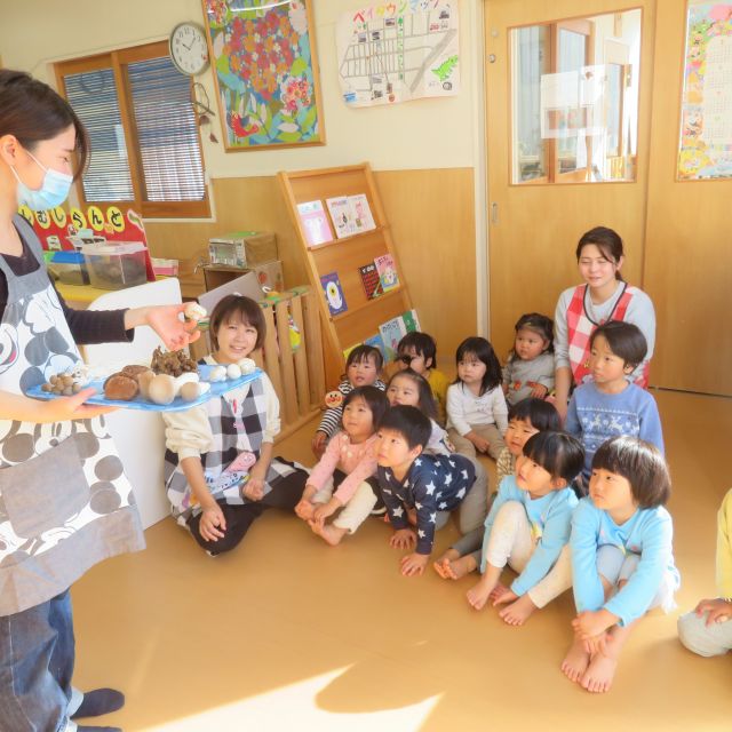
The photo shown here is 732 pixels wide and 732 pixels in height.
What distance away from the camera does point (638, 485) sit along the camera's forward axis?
5.42 ft

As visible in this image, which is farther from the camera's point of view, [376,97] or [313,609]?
[376,97]

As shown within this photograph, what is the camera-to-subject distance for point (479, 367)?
2.76 m

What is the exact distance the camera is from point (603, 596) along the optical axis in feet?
5.51

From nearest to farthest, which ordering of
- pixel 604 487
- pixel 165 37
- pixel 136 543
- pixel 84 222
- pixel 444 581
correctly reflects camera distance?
pixel 136 543, pixel 604 487, pixel 444 581, pixel 84 222, pixel 165 37

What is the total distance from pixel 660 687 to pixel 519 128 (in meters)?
2.60

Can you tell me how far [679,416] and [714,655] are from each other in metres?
1.57

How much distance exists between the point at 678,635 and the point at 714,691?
179 mm

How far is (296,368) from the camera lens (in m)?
3.14

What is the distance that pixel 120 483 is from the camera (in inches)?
53.7

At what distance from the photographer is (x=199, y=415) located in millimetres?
2227

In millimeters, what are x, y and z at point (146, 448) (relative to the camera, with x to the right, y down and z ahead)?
(-754, 285, 2309)

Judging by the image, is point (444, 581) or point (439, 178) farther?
point (439, 178)

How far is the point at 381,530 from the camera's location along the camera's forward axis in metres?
2.28

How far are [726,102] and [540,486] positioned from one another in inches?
79.4

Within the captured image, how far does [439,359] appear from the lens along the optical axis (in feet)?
12.6

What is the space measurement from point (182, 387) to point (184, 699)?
0.83 metres

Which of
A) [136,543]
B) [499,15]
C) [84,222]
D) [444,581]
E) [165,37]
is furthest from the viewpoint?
[165,37]

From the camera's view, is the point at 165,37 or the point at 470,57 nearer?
the point at 470,57

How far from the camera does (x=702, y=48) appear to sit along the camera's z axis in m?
2.78

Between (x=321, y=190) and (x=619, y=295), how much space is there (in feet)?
5.24

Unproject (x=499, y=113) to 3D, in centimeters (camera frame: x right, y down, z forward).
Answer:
(66, -125, 332)

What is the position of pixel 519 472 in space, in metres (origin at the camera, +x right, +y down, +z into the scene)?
(0.42, 0.29, 1.83)
